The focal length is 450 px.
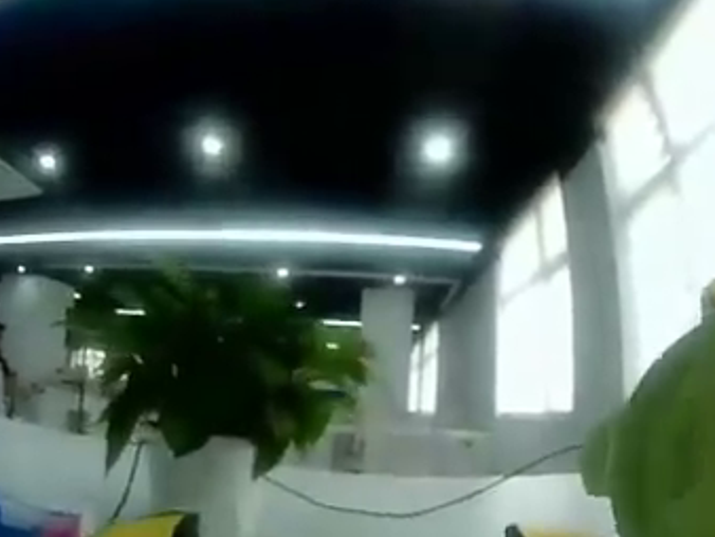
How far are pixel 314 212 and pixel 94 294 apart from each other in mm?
3905

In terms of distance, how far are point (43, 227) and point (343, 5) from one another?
13.074 ft

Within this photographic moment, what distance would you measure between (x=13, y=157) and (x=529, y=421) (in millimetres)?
4752

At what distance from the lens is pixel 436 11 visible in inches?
89.35

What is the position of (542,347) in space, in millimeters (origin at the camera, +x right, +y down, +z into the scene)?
(1431, 572, 3199)

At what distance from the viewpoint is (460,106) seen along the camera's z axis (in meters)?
2.995

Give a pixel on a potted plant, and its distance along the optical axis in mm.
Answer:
(208, 375), 393 mm

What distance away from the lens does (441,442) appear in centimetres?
284.4

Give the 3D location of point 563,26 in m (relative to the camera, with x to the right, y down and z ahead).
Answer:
(1.231, -1.504, 2.208)

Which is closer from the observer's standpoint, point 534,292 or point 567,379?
point 567,379

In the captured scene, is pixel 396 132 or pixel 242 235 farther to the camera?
pixel 242 235

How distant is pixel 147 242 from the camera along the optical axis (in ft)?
14.410

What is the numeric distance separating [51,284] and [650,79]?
18.736 ft

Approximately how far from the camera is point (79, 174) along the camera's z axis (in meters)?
3.524

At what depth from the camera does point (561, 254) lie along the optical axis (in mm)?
3113

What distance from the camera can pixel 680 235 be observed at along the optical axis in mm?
1758

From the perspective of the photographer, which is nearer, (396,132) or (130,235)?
(396,132)

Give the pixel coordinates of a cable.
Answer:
(419,512)

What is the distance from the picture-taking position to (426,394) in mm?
5199
